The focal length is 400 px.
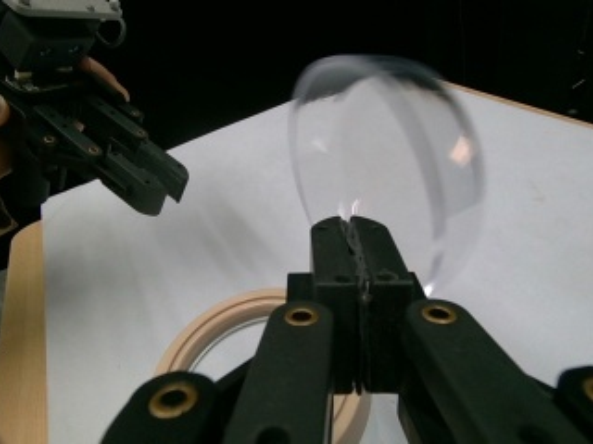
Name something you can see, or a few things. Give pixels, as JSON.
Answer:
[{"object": "lid", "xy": [384, 158]}]

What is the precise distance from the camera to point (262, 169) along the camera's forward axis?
0.44m

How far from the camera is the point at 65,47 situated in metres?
0.24

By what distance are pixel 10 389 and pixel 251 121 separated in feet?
1.27

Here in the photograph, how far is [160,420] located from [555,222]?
0.32 metres

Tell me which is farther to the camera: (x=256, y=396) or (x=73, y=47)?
(x=73, y=47)

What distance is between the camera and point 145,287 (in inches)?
12.94

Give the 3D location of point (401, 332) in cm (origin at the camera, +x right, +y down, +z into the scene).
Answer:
(2.0, 2.1, 7.5)

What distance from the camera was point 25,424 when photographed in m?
0.27

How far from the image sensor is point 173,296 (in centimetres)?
31.5

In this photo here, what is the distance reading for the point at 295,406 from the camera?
50mm

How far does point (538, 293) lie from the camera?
247mm

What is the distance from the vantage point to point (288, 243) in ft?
1.11

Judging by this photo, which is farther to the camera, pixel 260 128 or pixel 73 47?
pixel 260 128

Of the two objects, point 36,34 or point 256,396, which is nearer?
point 256,396

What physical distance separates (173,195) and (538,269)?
246mm

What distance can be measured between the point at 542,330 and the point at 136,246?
1.070ft

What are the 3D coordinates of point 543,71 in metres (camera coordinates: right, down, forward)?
(0.901, -0.550, 1.419)
